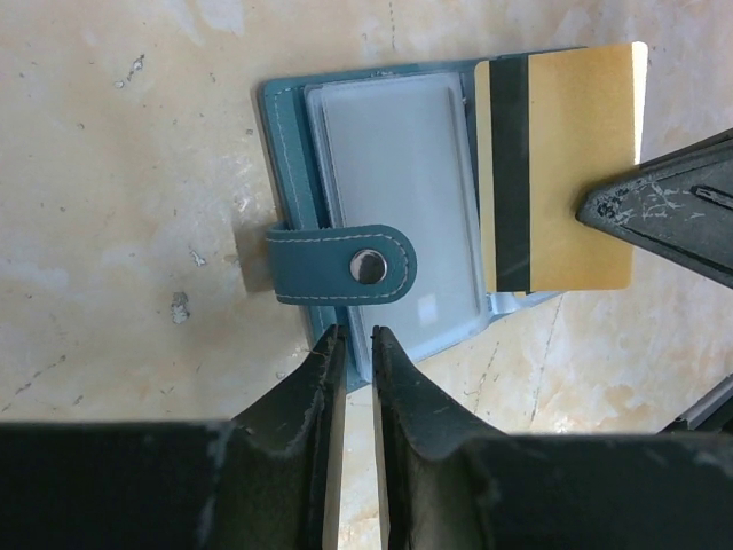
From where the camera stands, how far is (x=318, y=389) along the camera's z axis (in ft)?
0.312

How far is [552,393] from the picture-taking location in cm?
24.0

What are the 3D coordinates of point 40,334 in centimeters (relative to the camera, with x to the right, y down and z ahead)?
(-8.2, 1.5, 12.2)

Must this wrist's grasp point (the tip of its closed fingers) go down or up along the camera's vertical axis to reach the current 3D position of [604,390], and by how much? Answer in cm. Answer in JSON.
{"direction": "down", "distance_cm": 4.2}

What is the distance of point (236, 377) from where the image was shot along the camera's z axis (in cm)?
15.2

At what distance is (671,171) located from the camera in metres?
0.160

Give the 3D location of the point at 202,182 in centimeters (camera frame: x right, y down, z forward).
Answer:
(-4.7, -2.6, 14.0)

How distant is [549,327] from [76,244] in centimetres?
19.6

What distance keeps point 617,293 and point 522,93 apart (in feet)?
0.466

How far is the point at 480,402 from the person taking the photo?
21.3 cm

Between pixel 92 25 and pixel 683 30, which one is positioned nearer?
pixel 92 25

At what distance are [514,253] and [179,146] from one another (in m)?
0.122

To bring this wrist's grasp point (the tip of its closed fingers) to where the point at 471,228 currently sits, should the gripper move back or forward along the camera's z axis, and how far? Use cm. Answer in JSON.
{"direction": "forward", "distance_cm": 3.5}

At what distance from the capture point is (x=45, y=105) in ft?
0.386

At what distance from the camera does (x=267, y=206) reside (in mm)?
151

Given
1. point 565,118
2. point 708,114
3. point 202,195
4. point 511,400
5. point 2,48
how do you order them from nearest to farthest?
point 2,48 → point 202,195 → point 565,118 → point 511,400 → point 708,114

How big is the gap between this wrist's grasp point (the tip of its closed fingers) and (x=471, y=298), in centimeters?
5.9

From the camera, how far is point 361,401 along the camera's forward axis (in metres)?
0.179

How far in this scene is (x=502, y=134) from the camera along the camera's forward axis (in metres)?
0.175

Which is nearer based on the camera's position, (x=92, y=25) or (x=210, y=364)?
(x=92, y=25)

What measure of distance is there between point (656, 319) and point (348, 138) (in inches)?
9.03

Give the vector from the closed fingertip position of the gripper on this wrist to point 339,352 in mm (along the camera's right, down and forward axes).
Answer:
(-4, 0, -25)

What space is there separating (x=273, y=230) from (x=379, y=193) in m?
0.039

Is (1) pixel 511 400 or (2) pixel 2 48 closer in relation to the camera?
(2) pixel 2 48

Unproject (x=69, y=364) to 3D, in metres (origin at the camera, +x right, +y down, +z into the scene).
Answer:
(-0.078, 0.023, 0.127)

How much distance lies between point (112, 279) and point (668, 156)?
0.180 metres

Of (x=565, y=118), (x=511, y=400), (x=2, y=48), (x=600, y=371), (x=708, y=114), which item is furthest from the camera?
(x=708, y=114)
